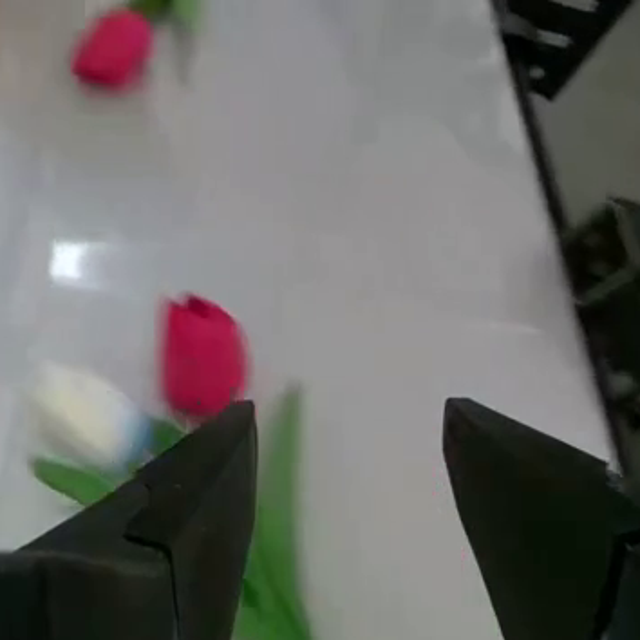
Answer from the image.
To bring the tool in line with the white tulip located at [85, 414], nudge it left.
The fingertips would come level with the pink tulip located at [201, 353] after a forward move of 10.5 centimeters.
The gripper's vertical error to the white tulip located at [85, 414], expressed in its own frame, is 3.9 centimeters down.
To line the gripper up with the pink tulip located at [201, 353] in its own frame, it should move 4.4 centimeters left and 2.7 centimeters down.
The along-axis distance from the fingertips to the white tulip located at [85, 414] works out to 8.0 centimeters.
